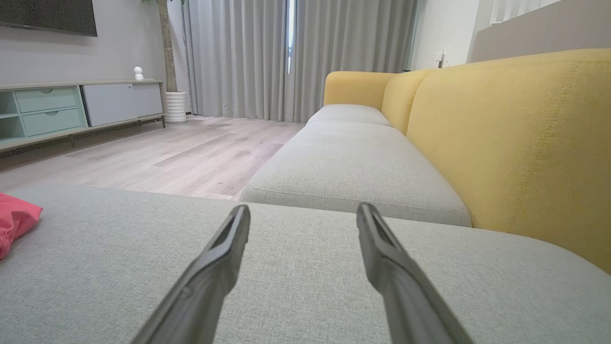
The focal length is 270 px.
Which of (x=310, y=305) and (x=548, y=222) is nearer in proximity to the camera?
(x=310, y=305)

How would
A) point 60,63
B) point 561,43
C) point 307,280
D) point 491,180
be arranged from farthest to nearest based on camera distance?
point 60,63
point 561,43
point 491,180
point 307,280

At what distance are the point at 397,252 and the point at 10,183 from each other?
2.11m

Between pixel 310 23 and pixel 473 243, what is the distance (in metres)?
3.59

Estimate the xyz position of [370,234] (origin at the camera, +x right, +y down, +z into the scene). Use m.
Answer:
(0.021, 0.020, 0.086)

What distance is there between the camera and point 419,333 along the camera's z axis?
6.0 centimetres

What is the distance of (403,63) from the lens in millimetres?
3376

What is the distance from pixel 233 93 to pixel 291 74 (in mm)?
864

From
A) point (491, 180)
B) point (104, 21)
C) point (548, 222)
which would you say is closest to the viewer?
point (548, 222)

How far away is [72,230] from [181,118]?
3.23 metres

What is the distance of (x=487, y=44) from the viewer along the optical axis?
1407 millimetres

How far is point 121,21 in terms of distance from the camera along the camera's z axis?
2.66 m

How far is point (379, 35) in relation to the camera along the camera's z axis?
3.33 m

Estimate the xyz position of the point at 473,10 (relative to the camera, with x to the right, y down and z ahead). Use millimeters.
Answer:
(959, -927, 1574)

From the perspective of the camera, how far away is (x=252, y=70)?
3.68 metres

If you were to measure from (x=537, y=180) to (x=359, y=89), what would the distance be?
235.7cm

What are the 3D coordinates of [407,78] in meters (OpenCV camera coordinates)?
(0.653, -0.595, 1.757)

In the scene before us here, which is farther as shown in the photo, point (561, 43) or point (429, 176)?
point (561, 43)

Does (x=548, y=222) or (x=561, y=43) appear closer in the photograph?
(x=548, y=222)

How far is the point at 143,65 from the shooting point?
300.3 centimetres

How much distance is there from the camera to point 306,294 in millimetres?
260

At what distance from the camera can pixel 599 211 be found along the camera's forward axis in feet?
1.58

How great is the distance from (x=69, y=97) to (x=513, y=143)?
255.4cm
